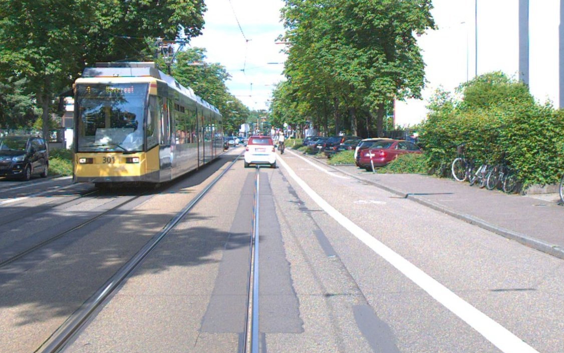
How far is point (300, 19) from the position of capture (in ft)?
191

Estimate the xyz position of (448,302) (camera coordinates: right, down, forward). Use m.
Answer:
(1.55, 1.12, 7.64)

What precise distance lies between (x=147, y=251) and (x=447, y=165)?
62.5ft

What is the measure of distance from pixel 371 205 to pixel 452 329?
12.4 meters

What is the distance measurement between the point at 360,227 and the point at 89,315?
771 cm

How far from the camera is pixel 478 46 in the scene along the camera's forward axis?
151ft

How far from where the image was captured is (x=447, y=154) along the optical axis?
28.1 m

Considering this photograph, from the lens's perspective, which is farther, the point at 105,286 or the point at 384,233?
the point at 384,233

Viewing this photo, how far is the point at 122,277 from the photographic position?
28.7ft

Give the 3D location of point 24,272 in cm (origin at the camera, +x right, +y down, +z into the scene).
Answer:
(-292, 103, 920)

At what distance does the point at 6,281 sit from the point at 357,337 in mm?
4255

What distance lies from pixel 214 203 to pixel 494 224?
729cm

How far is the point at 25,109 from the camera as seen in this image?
61123 mm

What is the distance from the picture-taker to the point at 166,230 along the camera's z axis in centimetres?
1354

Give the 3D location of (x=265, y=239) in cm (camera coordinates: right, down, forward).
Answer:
(-26, 91, 1232)

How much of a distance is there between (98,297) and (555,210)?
35.1 feet

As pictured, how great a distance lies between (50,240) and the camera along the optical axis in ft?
40.3

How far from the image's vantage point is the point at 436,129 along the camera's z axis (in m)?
29.2

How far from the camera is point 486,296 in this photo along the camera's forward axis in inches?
316

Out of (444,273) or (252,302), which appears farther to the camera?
(444,273)

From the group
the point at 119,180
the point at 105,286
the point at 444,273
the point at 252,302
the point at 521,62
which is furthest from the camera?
the point at 521,62

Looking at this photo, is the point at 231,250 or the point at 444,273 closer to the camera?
the point at 444,273

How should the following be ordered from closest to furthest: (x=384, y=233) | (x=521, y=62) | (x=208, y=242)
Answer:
(x=208, y=242), (x=384, y=233), (x=521, y=62)
